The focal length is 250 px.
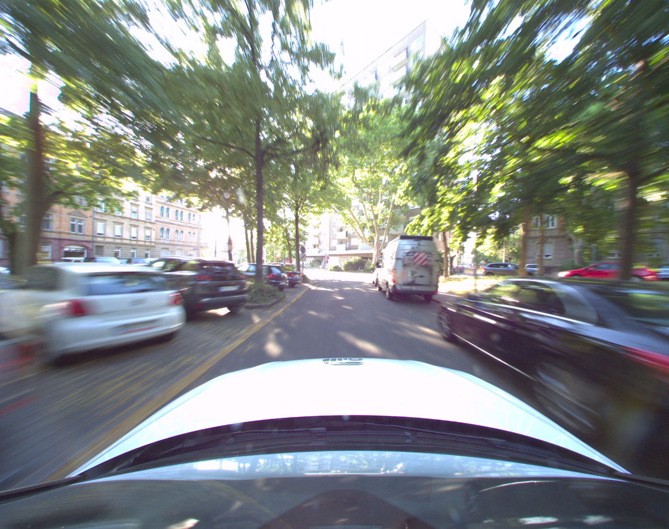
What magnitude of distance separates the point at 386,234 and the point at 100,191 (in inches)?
1766

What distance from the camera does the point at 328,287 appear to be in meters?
16.5

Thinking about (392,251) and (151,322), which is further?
(392,251)

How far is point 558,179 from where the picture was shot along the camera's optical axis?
4.55 metres

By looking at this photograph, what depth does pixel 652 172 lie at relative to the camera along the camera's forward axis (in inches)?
242

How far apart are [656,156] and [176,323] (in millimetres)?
7889

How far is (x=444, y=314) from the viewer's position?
5366mm

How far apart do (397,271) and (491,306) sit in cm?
650

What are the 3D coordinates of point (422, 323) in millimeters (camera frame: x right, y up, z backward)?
(2210, -1578, -6678)

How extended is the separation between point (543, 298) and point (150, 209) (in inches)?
2323

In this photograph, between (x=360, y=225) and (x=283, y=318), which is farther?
(x=360, y=225)

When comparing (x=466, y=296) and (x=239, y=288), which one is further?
(x=239, y=288)

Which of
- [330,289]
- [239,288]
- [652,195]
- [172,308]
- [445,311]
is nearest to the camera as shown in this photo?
[172,308]

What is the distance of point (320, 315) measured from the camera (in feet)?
24.5

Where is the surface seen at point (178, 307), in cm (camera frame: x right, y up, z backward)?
(-299, -82, -466)

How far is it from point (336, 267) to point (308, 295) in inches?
1336

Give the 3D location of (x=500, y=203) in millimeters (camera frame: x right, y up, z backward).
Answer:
(3768, 1378, -5842)

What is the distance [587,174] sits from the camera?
171 inches

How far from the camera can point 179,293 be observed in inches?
188

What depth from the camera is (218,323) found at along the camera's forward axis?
6329 millimetres

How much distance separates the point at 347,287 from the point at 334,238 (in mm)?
42927

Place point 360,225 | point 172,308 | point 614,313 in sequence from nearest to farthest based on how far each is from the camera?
1. point 614,313
2. point 172,308
3. point 360,225

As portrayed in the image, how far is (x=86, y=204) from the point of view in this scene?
36.0m
